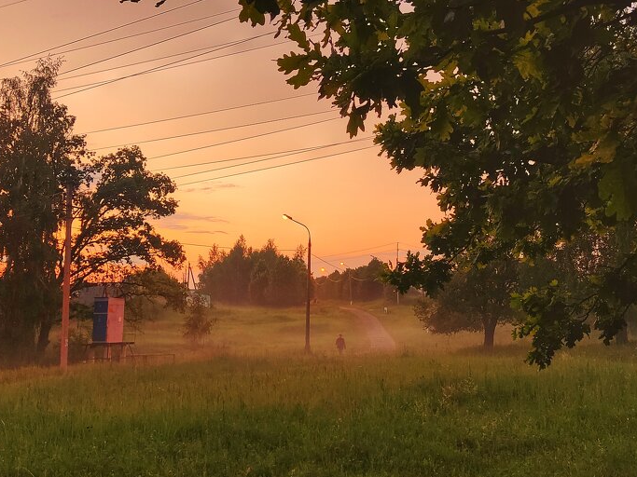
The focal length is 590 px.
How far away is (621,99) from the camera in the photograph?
3469 mm

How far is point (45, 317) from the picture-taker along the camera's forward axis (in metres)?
33.4

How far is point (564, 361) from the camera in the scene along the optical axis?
2011 centimetres

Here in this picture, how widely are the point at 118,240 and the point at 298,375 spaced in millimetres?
20025

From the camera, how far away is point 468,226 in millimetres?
6642

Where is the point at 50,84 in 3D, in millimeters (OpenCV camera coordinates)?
(-15029, -8743, 33631)

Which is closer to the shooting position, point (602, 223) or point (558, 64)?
point (558, 64)

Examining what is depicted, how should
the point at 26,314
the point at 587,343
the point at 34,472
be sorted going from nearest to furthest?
the point at 34,472, the point at 26,314, the point at 587,343

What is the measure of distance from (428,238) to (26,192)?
30.0 m

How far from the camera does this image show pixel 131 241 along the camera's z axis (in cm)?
3555

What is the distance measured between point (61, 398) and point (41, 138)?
67.6ft

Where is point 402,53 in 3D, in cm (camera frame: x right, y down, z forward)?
(52, -115, 356)

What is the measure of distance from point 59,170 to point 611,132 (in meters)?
34.2

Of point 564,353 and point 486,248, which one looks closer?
point 486,248

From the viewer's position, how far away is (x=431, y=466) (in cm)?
941

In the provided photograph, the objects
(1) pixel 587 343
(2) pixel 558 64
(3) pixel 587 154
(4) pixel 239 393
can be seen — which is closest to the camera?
(3) pixel 587 154

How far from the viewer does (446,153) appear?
20.4 ft

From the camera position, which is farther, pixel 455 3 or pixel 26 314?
pixel 26 314

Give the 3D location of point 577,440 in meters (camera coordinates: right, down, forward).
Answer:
(4.51, 3.49, 10.13)

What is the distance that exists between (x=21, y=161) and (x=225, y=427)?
25.1 meters

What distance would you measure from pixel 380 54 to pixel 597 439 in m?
9.39

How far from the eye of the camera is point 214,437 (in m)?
11.3

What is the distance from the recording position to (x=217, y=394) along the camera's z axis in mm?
15543
